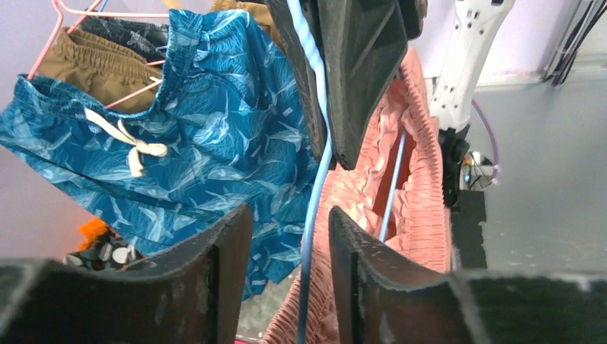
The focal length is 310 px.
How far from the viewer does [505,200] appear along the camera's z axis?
0.564m

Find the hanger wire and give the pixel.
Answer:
[311, 236]

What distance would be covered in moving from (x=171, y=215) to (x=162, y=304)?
0.496 m

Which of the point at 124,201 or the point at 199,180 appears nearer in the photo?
the point at 124,201

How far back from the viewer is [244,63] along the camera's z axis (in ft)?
1.392

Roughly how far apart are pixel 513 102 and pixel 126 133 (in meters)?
0.773

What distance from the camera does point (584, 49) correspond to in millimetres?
719

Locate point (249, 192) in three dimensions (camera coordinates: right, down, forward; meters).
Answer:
(-0.103, 0.036, 0.600)

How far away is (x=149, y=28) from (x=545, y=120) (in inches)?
30.97

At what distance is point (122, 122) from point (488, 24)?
50.7 cm

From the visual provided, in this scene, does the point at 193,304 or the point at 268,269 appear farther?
the point at 268,269

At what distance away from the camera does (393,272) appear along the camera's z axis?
0.266 ft

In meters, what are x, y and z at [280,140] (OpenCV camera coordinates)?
(-0.039, -0.058, 0.546)

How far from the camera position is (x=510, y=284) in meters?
0.039

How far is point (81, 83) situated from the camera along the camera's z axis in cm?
46.8

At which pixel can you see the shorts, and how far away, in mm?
(422, 179), 227 mm

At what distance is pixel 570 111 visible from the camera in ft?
2.096

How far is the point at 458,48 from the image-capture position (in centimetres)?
43.7

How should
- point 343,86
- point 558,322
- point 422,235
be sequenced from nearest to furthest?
1. point 558,322
2. point 343,86
3. point 422,235
